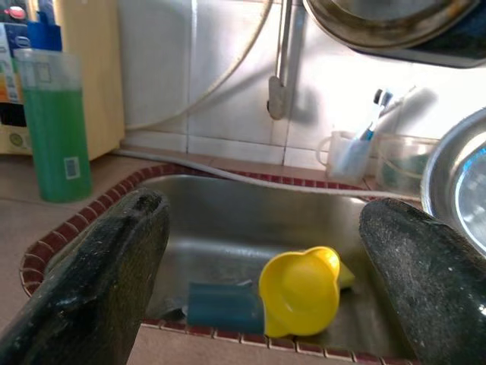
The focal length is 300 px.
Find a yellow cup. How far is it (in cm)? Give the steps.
Location: (299, 288)
Opposite edges: (298, 253), (302, 335)
Apparent size = sqrt((302 - 298)**2 + (335 - 253)**2) = 82 px
True size ~ 10.5 cm
Depth = focal length * true size / apparent size = 300 * 10.5 / 82 = 38.4 cm
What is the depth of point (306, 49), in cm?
52.0
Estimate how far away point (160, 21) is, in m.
0.526
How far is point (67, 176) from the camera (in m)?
0.361
